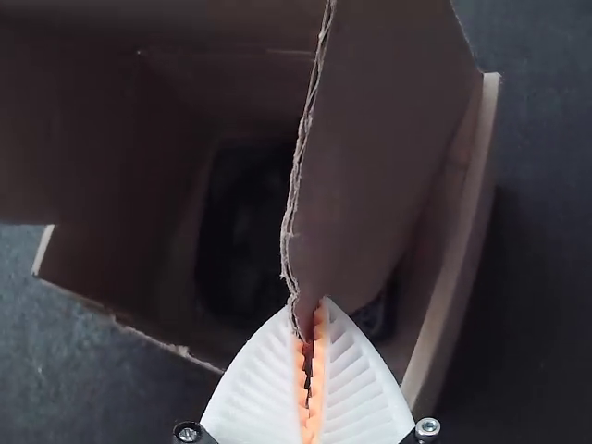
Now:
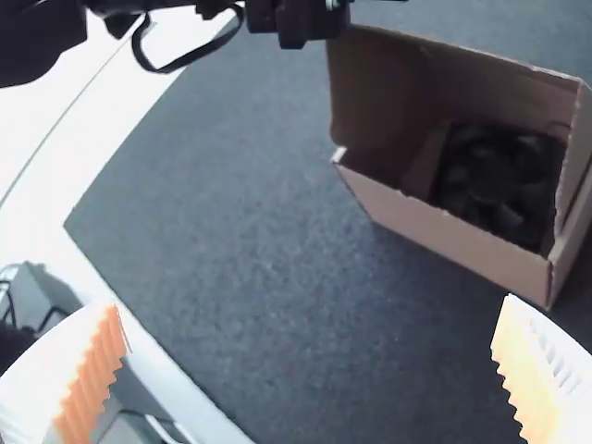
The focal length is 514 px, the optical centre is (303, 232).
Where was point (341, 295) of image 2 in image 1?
[114, 419]
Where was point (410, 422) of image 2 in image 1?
out of view
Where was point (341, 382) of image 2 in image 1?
out of view
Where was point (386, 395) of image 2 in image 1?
out of view
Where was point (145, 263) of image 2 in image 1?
out of view
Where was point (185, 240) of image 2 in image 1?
out of view
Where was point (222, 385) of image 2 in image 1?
out of view
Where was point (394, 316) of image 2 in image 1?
out of view
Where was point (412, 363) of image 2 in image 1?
out of view
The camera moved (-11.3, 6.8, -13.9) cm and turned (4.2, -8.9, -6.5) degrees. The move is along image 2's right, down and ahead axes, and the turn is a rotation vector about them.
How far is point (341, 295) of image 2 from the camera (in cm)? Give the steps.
Match in image 1: (114, 419)
Lens distortion: too large to triangulate
Depth by eye ≈ 40.6 cm
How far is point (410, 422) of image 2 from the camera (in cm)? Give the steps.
Match in image 1: out of view, so can't triangulate
Depth by eye ≈ 33.4 cm
